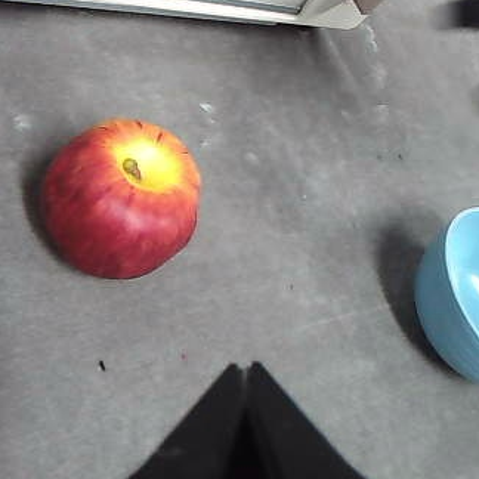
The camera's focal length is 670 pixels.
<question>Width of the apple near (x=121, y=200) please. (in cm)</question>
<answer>7.8 cm</answer>
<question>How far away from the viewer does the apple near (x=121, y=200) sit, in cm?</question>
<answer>29.4 cm</answer>
